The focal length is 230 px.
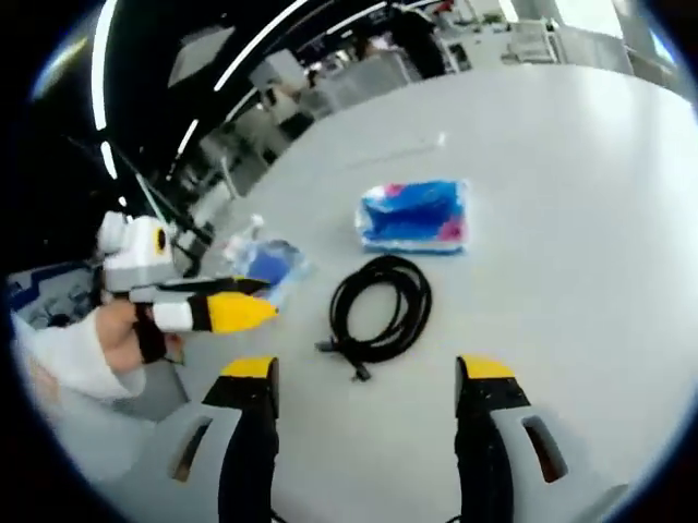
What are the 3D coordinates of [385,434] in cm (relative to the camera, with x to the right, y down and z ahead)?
(1.9, 14.6, 14.5)

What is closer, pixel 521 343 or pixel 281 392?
pixel 521 343

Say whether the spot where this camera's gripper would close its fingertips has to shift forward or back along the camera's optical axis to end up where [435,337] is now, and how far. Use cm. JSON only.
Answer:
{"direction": "forward", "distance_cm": 5.3}

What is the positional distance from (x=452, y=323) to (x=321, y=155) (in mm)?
588

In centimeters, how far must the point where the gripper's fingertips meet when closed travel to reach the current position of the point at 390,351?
6.2

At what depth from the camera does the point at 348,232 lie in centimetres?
32.5

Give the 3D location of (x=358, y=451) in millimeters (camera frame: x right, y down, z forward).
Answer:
(-3, 166, 142)

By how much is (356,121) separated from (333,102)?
18.69 inches

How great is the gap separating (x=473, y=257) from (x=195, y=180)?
5492 mm

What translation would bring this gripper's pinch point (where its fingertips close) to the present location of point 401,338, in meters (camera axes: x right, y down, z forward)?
(0.022, 0.015, 0.057)

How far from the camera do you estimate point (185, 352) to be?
14.69 inches

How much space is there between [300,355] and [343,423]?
9.4 cm

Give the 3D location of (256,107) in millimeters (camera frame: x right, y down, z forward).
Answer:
(-2051, -2880, 3495)

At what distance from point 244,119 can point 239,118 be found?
0.450ft

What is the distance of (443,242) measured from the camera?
22.9 cm

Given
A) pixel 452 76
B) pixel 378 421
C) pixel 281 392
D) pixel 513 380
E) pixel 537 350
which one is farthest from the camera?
pixel 452 76

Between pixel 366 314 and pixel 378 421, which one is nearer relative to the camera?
pixel 378 421

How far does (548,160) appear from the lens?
8.53 inches

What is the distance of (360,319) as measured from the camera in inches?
8.99

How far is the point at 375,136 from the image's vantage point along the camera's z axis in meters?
0.508

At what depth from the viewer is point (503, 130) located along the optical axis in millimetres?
297

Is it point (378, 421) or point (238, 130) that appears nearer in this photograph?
point (378, 421)

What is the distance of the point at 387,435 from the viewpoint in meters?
0.144

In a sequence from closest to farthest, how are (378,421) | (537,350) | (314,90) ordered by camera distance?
(537,350) < (378,421) < (314,90)

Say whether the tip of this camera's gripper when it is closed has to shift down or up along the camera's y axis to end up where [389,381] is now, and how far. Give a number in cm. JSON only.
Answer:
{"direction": "down", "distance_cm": 5.3}

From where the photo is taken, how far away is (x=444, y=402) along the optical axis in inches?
5.59

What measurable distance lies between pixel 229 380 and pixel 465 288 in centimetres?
19.2
